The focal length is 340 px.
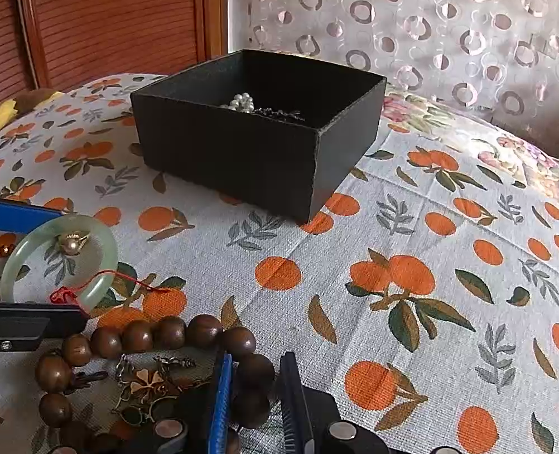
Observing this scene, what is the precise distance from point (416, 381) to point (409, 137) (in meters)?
0.220

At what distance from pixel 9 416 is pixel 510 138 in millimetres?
1413

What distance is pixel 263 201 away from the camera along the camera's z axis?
0.629ft

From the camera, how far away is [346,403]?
11.5cm

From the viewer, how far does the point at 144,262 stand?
163 millimetres

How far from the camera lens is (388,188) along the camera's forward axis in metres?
0.221

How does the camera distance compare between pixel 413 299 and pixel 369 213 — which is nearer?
pixel 413 299

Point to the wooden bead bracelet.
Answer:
[153,336]

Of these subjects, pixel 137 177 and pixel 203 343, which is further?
pixel 137 177

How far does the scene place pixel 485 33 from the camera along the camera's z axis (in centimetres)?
141.5

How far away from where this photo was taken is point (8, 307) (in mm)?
99

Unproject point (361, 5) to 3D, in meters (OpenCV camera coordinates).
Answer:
(0.486, -1.310, 1.664)

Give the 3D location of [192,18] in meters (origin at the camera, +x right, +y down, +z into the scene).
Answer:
(-0.317, -0.833, 1.142)

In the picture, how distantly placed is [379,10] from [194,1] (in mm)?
1096

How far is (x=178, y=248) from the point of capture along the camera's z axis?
17.1cm

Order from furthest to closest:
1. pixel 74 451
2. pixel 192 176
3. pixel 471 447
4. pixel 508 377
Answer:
pixel 192 176
pixel 508 377
pixel 471 447
pixel 74 451

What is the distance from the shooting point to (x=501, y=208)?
21.9 centimetres

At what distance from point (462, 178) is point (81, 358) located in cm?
27.4
